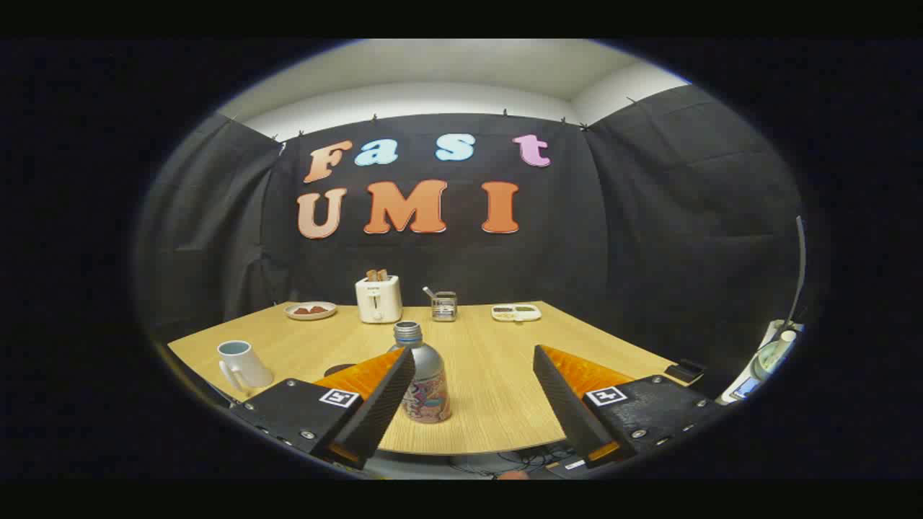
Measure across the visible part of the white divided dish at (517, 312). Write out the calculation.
Actual span ~ 16.8 cm
Edges: (491, 312), (541, 312)
Span in the image = 541 - 491 = 50 px
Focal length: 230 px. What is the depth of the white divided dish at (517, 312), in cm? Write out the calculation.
Depth = focal length * actual span / span in the image = 230 * 16.8 / 50 = 77.3 cm
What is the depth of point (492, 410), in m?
0.268
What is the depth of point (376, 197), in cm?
98.4
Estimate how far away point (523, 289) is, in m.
1.011
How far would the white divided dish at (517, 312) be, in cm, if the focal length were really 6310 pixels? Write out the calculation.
Depth = focal length * actual span / span in the image = 6310 * 16.8 / 50 = 2120.2 cm
